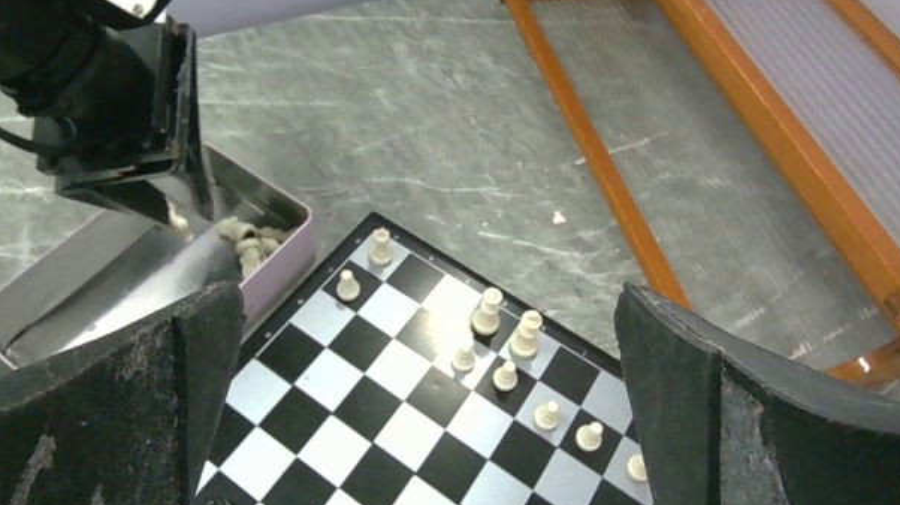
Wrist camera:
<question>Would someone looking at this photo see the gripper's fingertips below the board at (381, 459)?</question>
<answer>No.</answer>
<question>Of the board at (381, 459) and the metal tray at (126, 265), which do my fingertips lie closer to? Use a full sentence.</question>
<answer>In the comparison of the board at (381, 459) and the metal tray at (126, 265), the gripper's nearest is the board.</answer>
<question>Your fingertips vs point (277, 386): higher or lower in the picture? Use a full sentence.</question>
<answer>The fingertips are higher in the picture.</answer>
